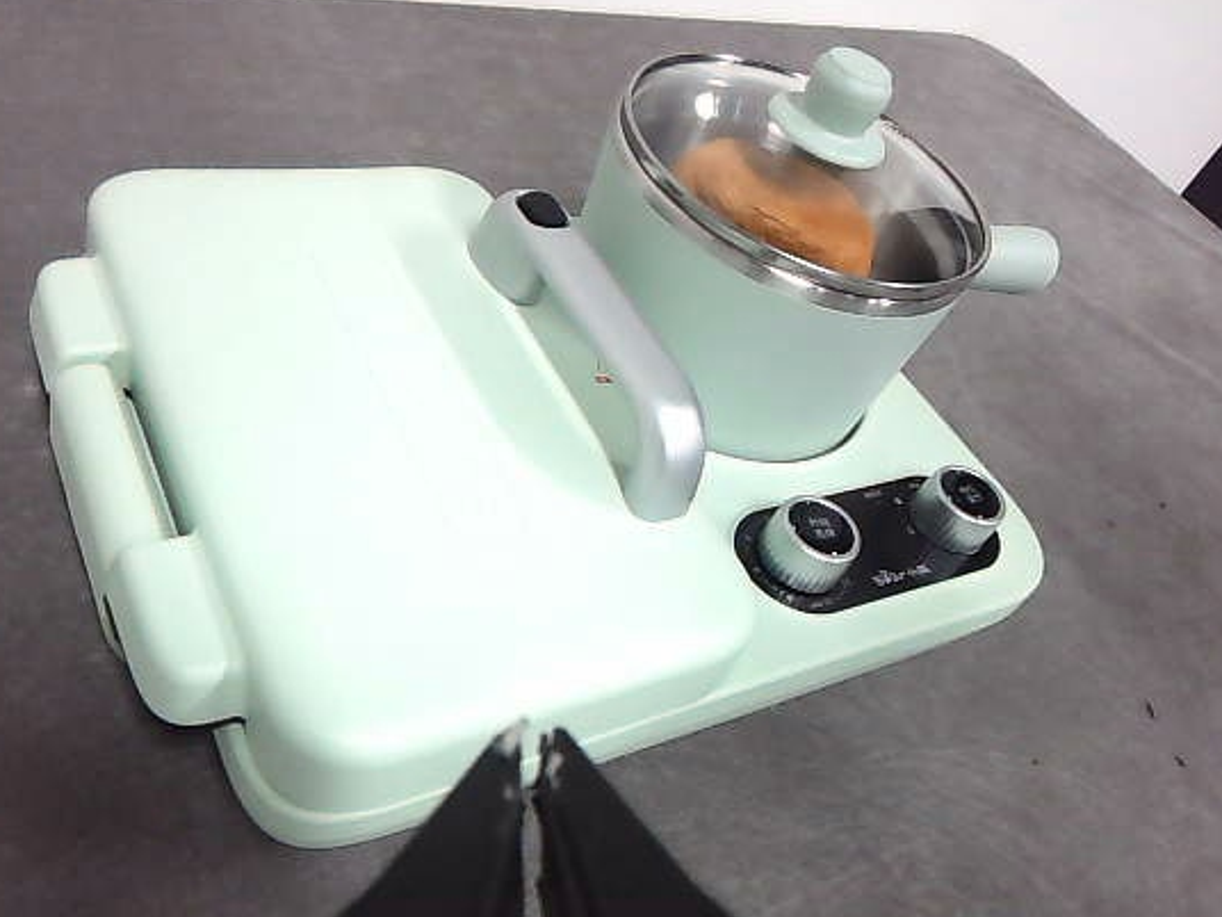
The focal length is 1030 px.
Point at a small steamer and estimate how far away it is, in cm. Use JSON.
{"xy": [755, 313], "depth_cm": 37.7}
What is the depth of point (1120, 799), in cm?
44.4
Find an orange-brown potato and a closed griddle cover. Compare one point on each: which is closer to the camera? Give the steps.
Orange-brown potato: at (774, 201), depth ≈ 41.1 cm
Closed griddle cover: at (354, 423), depth ≈ 33.6 cm
Depths: 33.6 < 41.1
Answer: closed griddle cover
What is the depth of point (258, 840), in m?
0.330
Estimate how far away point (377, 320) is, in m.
0.372
